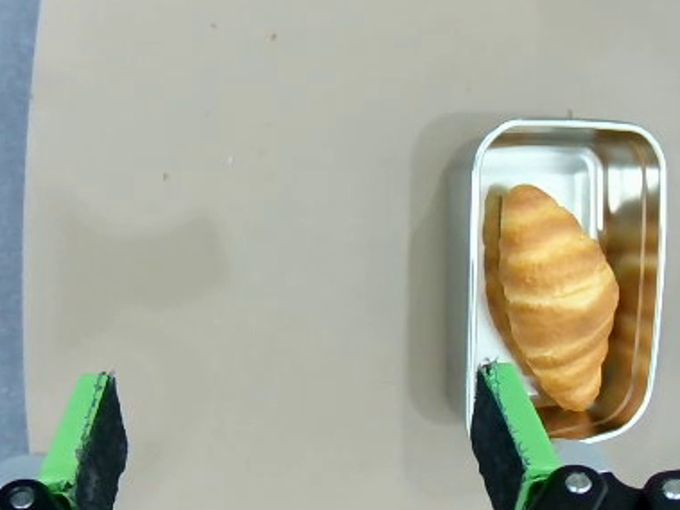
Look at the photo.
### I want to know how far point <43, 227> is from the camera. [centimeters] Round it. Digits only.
33

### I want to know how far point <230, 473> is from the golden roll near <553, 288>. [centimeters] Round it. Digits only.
22

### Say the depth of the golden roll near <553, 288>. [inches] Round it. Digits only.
14

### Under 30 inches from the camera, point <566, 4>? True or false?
true

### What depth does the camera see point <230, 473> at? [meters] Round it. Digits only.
0.37

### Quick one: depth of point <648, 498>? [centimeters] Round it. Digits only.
9

